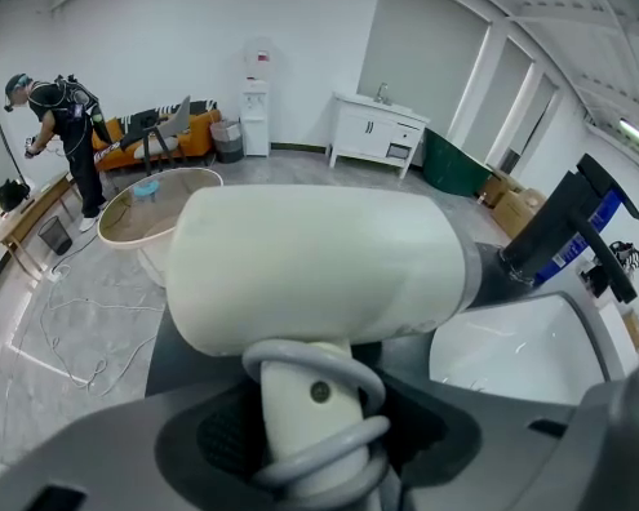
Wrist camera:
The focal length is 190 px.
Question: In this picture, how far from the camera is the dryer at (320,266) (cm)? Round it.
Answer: 5cm.

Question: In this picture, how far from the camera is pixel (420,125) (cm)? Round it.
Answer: 181cm.

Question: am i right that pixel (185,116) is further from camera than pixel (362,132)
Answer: No.

